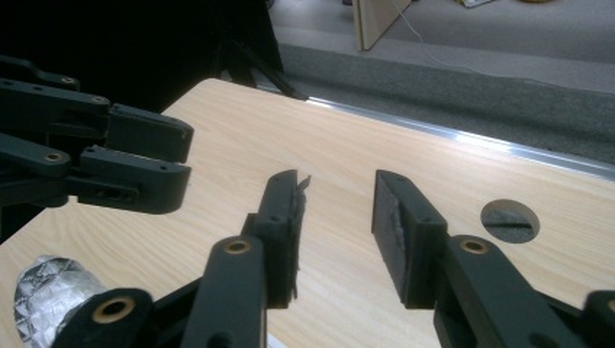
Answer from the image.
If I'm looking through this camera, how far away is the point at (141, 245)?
The point at (141, 245) appears at a camera distance of 0.381 m.
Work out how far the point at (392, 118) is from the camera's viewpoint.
The range from the camera to the point at (392, 118) is 1.334 m.
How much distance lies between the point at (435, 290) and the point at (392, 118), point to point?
The point at (435, 290) and the point at (392, 118) are 1.328 m apart.
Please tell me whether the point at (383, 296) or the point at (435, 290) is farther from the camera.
Between the point at (383, 296) and the point at (435, 290), the object deeper in the scene is the point at (383, 296).
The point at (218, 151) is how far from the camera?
The point at (218, 151) sits 0.462 m from the camera.
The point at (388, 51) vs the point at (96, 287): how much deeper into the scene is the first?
Along the depth axis, the point at (388, 51) lies beyond the point at (96, 287) by 1.518 m.
